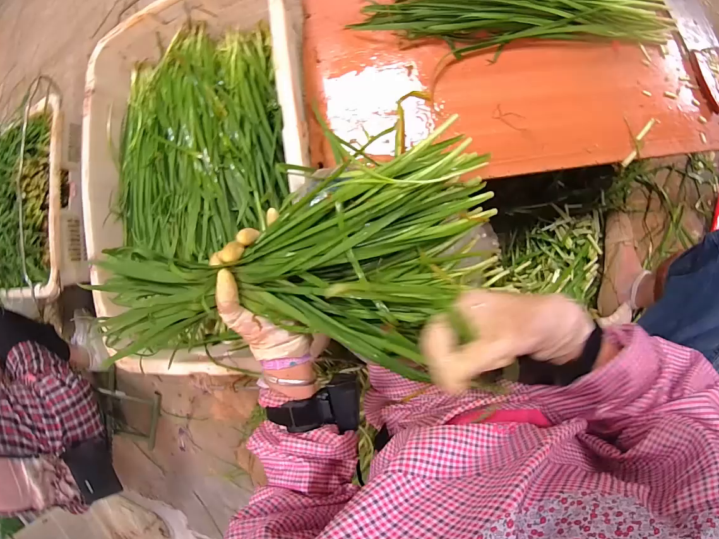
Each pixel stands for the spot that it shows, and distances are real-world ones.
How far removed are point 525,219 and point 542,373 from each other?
0.466 metres

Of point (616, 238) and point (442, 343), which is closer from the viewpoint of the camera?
point (442, 343)

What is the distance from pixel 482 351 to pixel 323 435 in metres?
0.188

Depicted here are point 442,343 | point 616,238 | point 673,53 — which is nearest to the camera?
point 442,343

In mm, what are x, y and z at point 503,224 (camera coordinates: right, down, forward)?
(291, -88, 754)

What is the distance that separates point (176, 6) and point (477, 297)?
737mm

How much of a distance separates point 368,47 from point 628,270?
63.9 cm

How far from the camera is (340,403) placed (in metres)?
0.405

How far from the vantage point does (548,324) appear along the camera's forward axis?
289 mm

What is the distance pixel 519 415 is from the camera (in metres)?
0.351

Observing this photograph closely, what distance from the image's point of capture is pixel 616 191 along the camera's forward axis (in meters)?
0.707

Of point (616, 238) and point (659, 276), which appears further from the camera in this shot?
point (616, 238)

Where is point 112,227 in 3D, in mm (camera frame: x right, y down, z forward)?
(-488, -65, 657)

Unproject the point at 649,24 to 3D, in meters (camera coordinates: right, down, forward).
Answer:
(0.477, -0.382, 0.409)

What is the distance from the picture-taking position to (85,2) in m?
1.045

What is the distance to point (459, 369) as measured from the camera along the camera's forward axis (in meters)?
0.275

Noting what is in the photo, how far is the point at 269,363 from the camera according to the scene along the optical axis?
1.305 feet

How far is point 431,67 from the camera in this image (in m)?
0.520

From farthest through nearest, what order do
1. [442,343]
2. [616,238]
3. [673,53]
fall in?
[616,238] > [673,53] > [442,343]

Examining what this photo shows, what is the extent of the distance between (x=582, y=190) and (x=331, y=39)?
578 millimetres

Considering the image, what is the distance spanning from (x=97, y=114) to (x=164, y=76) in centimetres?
16.4

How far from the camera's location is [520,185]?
2.391 feet
